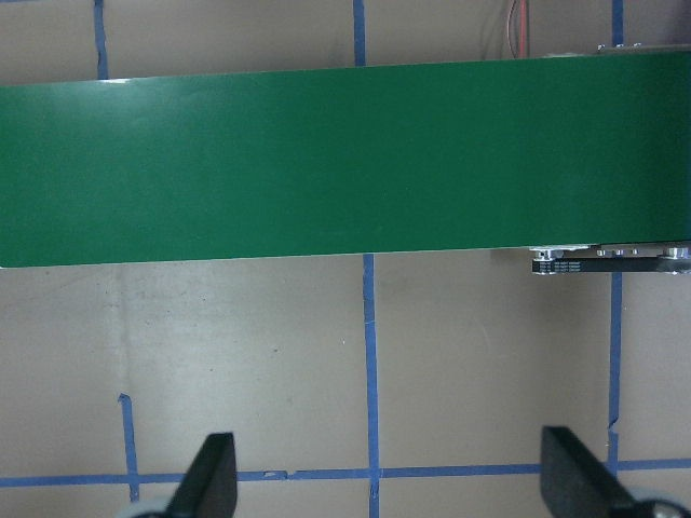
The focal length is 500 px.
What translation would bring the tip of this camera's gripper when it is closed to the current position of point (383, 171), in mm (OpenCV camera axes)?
(17, -128, 244)

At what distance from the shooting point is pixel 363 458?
50.5cm

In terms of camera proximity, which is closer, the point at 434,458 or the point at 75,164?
the point at 75,164

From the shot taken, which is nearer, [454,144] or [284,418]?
[454,144]

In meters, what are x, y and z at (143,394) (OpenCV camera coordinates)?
(-0.205, 0.136, 0.503)

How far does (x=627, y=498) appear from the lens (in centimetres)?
11.2

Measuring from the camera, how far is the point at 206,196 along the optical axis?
41.0 cm

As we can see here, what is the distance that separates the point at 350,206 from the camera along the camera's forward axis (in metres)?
0.407

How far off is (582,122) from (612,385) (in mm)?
262

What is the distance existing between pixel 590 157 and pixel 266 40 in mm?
302

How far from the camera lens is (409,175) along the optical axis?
404mm

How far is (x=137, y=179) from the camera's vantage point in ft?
1.345

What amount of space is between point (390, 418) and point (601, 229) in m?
0.262

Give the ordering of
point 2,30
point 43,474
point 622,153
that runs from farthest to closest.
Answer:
1. point 43,474
2. point 2,30
3. point 622,153

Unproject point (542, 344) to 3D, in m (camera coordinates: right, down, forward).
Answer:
(0.190, 0.084, 0.489)

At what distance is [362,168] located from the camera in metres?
0.405

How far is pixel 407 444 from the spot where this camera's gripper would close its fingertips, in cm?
36.9

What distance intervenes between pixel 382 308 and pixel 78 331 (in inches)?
11.91

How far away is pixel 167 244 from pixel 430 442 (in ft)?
1.034

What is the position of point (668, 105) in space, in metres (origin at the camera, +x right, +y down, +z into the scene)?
(0.254, -0.122, 0.396)

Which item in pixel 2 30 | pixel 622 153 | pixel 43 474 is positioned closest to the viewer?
pixel 622 153

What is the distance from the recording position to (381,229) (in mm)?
408

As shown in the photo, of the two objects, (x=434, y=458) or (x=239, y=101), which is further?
(x=434, y=458)

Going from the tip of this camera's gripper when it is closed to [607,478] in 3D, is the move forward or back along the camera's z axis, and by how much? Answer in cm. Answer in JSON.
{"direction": "back", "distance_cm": 4.6}

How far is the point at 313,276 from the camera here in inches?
19.16

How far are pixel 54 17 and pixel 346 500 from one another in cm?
54.7

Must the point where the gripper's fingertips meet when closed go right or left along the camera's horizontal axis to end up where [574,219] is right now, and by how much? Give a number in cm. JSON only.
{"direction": "right", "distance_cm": 17.1}
